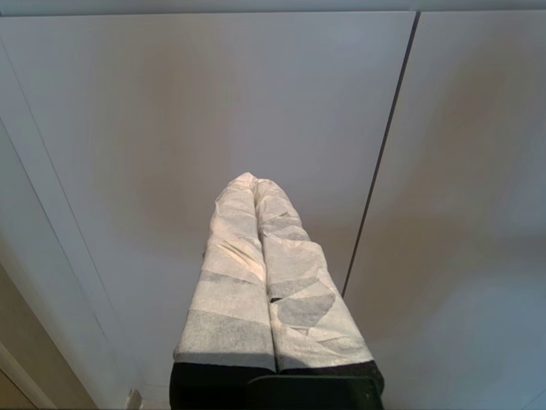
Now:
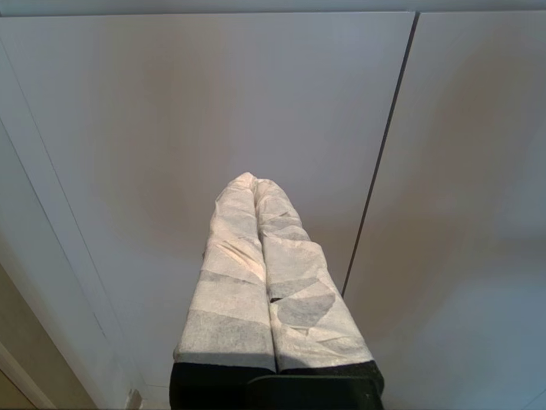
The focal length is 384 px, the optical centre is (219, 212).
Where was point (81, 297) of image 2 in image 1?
[81, 297]
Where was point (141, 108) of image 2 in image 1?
[141, 108]
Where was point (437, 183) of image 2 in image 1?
[438, 184]
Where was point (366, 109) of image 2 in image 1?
[366, 109]
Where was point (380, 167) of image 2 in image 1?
[380, 168]
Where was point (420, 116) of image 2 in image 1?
[420, 116]
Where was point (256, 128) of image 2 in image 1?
[256, 129]
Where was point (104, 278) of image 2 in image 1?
[104, 278]
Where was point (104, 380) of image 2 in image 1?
[104, 380]
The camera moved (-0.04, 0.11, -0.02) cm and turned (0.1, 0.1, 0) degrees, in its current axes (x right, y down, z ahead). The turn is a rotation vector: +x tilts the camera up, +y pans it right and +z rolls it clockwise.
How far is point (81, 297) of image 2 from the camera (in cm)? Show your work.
Match in image 1: (81, 297)
Lens distortion: small
Corrected for the turn = (81, 297) rotated by (-0.1, -0.1, 0) degrees = (80, 298)
Parallax in x = 80 - 81 = -1 px, too small to triangulate
Depth by eye ~ 70.9 cm
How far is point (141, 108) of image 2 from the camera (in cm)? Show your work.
Match in image 1: (141, 108)
Lens distortion: small
Corrected for the turn = (141, 108) rotated by (-0.1, -0.1, 0) degrees = (140, 109)
Parallax in x = 140 - 141 = -1 px, too small to triangulate
Depth by eye ~ 45.9 cm
